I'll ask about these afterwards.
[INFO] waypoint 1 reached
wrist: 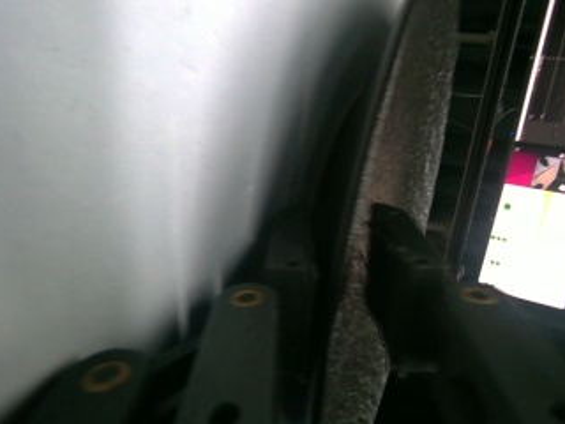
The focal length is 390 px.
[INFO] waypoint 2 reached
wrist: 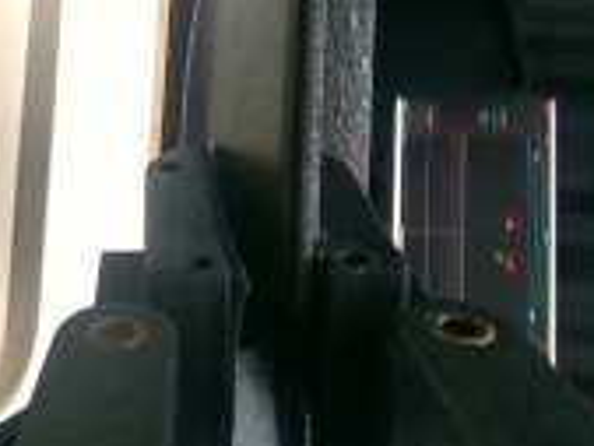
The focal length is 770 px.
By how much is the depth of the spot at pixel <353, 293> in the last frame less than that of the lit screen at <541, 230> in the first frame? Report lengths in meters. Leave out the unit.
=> 1.36
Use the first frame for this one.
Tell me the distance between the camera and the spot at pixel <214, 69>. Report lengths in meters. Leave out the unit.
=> 0.07
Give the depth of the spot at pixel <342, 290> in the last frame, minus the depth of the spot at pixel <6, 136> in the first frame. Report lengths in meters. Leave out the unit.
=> 0.03
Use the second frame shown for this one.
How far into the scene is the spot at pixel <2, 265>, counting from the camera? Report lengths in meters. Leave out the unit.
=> 0.30
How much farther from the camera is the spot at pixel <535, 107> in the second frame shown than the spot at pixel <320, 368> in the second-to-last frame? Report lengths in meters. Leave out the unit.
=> 1.62
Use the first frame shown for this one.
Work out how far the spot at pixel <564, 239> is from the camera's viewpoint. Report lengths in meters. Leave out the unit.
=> 1.41
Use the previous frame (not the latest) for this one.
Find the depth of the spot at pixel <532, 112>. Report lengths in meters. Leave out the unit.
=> 1.34
